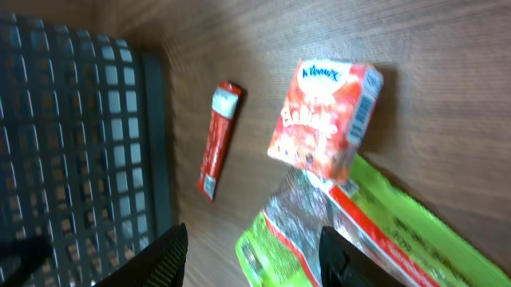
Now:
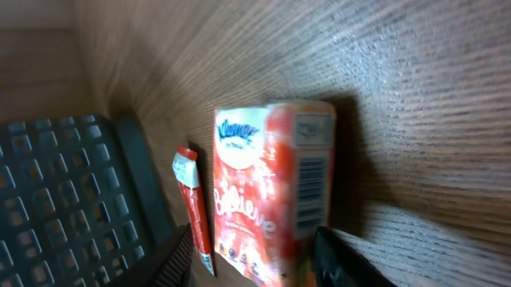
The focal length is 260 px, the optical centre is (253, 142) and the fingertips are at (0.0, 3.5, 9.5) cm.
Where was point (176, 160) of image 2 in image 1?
[218, 93]
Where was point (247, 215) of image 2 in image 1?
[310, 126]
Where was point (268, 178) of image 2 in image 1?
[341, 102]
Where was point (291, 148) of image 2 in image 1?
[361, 88]
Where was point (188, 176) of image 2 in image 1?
[226, 107]
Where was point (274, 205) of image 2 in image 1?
[341, 117]
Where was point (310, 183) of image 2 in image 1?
[362, 112]
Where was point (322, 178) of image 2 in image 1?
[367, 112]
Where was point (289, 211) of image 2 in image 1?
[349, 123]
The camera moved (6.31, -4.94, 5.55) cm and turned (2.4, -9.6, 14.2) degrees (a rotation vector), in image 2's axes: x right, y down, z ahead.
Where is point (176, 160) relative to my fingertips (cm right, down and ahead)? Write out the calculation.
Same point in image 1: (218, 93)
Lens distortion: small
Corrected for the turn = (218, 93) rotated by (-2.4, 9.6, -14.2) degrees = (252, 109)
Shift in x = 252 - 176 = 76 px
Pixels from centre = 252 - 253 = -1 px
Depth = (focal length * move right - pixels from centre * move ahead) / shift = (260 * 6.31 - (-1) * 5.55) / 76 = (1640.6 - (-5.55)) / 76 = 1646.15 / 76 = 21.7 cm
Right of the camera = (x - centre x) * depth / focal length = (176 - 253) * 21.7 / 260 = -6.4 cm
Down from the camera = (y - centre y) * depth / focal length = (160 - 142) * 21.7 / 260 = 1.5 cm
Offset = (right, down, depth) - fingertips = (-6.4, 1.5, 21.7) - (0.0, 3.5, 9.5) = (-6.4, -2.0, 12.2) cm
Would the fingertips close on that exact spot? no
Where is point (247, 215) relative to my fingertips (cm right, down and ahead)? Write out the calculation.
Same point in image 1: (310, 126)
Lens distortion: small
Corrected for the turn = (310, 126) rotated by (-2.4, 9.6, -14.2) degrees = (352, 117)
Shift in x = 352 - 247 = 105 px
Pixels from centre = 352 - 253 = 99 px
Depth = (focal length * move right - pixels from centre * move ahead) / shift = (260 * 6.31 - 99 * 5.55) / 105 = (1640.6 - 549.45) / 105 = 1091.15 / 105 = 10.4 cm
Right of the camera = (x - centre x) * depth / focal length = (247 - 253) * 10.4 / 260 = -0.2 cm
Down from the camera = (y - centre y) * depth / focal length = (215 - 142) * 10.4 / 260 = 2.9 cm
Offset = (right, down, depth) - fingertips = (-0.2, 2.9, 10.4) - (0.0, 3.5, 9.5) = (-0.2, -0.6, 0.9) cm
Would the fingertips close on that exact spot? maybe
